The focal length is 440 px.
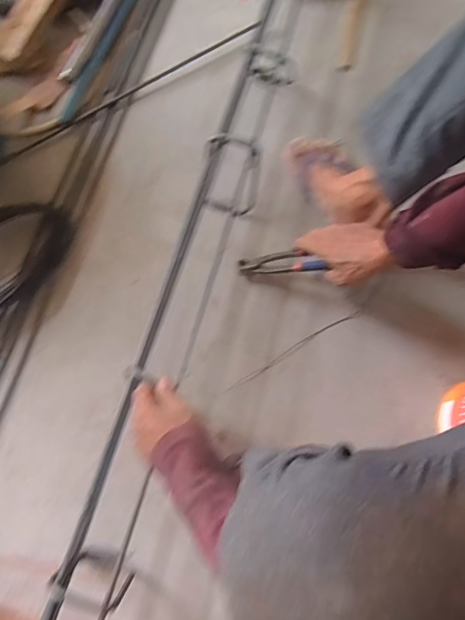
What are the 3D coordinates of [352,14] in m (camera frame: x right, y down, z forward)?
(0.236, -0.601, 0.919)

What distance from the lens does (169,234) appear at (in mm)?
739

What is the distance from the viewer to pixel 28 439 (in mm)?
625

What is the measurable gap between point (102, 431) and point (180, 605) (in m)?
0.261

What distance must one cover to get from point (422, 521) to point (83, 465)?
54.2 cm

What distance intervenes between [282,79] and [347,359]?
53.2cm

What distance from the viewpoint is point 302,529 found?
7.68 inches

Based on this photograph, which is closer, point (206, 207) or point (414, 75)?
point (414, 75)

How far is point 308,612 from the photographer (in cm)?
17.8

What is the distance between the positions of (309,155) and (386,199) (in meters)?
0.180

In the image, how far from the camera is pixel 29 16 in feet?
2.563

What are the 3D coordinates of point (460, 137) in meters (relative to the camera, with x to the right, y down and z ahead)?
(0.261, -0.201, 0.540)

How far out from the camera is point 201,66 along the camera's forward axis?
0.814m

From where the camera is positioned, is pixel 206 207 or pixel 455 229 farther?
pixel 206 207

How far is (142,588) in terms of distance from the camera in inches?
23.44

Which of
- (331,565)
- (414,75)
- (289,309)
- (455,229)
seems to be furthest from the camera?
(289,309)

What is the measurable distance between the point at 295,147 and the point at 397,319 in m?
0.336

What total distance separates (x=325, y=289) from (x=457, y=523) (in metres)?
0.533

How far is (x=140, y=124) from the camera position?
81.5 cm

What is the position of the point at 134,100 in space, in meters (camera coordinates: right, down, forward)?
(-0.188, -0.388, 0.796)

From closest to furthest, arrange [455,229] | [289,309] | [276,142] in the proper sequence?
[455,229], [289,309], [276,142]

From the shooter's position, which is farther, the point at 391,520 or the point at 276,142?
the point at 276,142

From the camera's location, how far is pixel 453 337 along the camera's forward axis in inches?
28.20
